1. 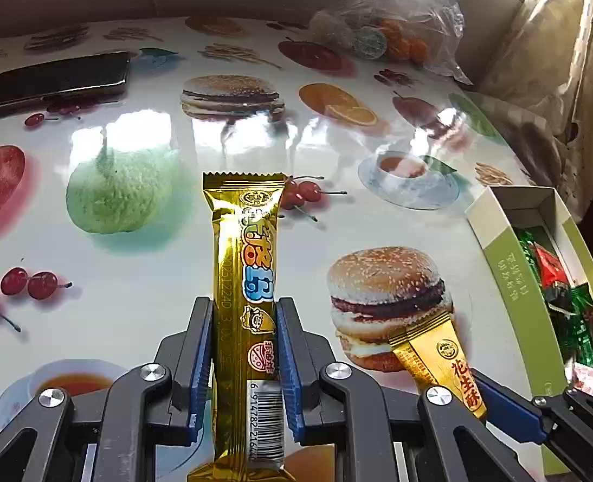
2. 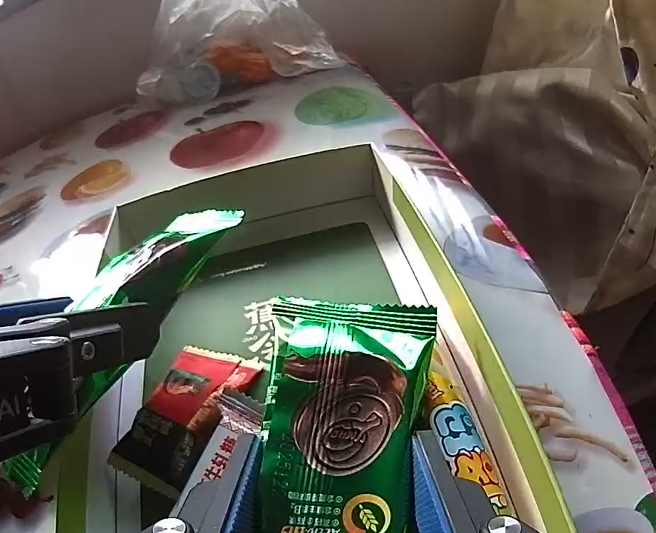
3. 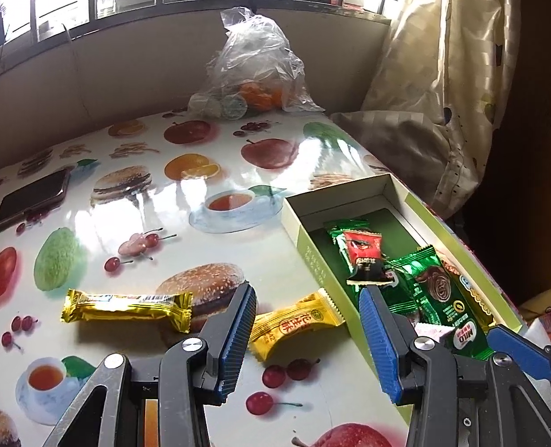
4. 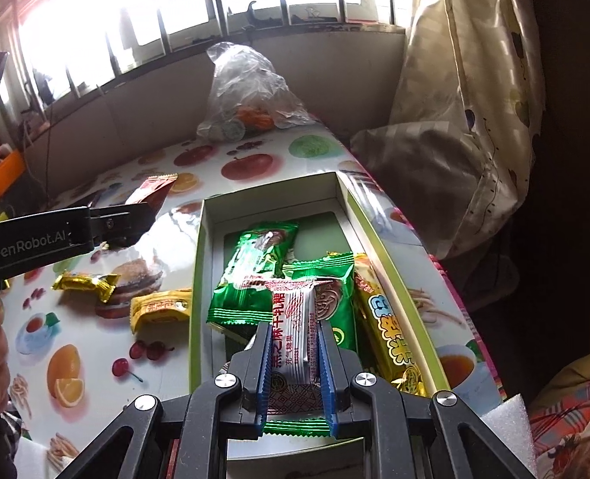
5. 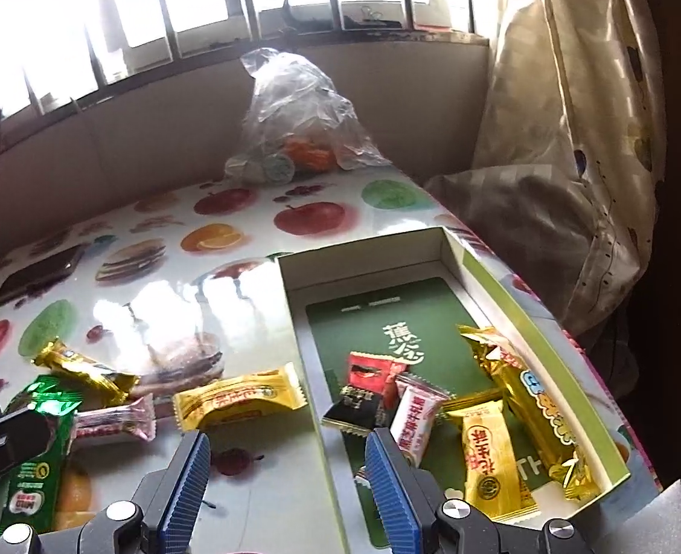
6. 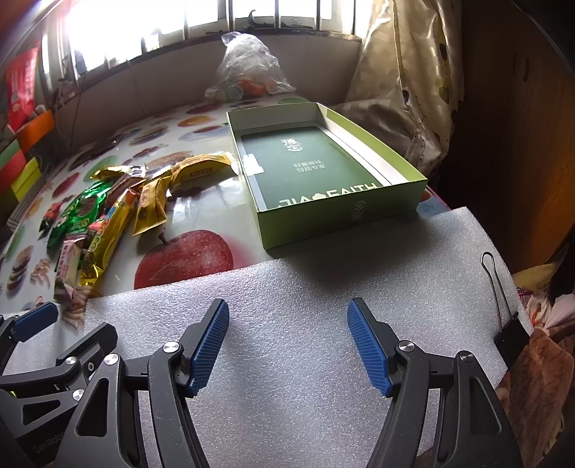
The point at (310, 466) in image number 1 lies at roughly 5.4 inches from the camera.
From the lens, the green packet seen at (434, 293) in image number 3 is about 8.0 inches away.
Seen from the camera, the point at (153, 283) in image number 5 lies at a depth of 13.7 inches.
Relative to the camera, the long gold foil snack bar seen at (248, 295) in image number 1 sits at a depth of 4.4 inches.
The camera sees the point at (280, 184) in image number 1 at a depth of 5.6 inches.
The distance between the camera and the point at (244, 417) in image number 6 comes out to 3.3 inches.
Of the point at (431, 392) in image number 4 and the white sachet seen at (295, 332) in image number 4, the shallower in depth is the white sachet seen at (295, 332) in image number 4.
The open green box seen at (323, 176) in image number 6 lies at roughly 8.4 inches from the camera.
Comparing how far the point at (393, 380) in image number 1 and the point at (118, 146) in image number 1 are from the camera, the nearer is the point at (393, 380) in image number 1.
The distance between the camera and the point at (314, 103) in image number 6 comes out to 11.9 inches.
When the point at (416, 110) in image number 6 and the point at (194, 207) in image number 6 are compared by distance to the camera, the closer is the point at (194, 207) in image number 6.
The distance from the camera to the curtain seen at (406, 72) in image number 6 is 15.9 inches.
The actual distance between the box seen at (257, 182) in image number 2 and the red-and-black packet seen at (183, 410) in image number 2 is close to 5.2 inches.
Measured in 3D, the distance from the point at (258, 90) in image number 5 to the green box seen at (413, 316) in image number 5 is 14.6 inches.
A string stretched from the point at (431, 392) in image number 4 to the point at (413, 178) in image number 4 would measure 18.9 inches.
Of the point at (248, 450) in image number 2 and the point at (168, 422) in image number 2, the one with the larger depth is the point at (168, 422) in image number 2.
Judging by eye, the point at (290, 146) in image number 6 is 10.3 inches from the camera.
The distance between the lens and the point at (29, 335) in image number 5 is 11.8 inches.
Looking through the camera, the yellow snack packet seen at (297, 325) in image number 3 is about 7.9 inches away.
